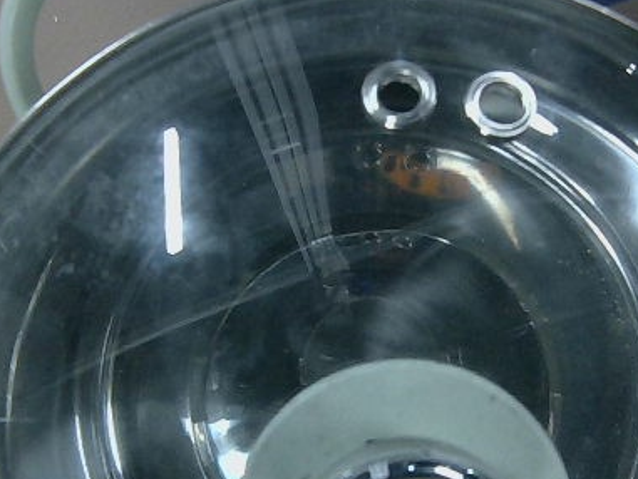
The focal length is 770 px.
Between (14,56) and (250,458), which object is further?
(14,56)

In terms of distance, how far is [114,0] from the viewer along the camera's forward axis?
1.061ft

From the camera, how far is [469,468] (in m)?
0.135

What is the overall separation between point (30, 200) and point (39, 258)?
0.050ft

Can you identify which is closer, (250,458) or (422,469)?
(422,469)

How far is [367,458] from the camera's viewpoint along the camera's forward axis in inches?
5.53

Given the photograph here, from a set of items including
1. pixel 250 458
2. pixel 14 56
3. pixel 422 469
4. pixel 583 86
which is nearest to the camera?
pixel 422 469

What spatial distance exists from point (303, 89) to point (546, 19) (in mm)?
59

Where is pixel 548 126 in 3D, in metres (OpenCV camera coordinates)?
(0.057, -0.028, 0.192)

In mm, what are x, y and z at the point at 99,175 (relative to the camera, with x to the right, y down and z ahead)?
(-54, -16, 196)

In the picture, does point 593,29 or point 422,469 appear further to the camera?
point 593,29

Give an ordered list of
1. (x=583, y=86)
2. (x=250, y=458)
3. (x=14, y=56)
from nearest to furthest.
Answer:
(x=250, y=458) < (x=583, y=86) < (x=14, y=56)

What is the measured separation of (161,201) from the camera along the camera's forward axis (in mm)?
207

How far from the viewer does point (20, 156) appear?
0.616ft

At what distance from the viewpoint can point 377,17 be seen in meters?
0.183

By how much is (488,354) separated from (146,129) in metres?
0.116

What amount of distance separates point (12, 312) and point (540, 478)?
132 mm

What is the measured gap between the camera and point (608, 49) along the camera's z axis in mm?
176

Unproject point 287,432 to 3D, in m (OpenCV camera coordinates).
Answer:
(-0.007, 0.040, 0.159)

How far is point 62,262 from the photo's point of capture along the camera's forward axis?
7.91 inches

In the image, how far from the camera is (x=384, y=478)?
0.134m

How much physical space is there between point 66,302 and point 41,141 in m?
0.043
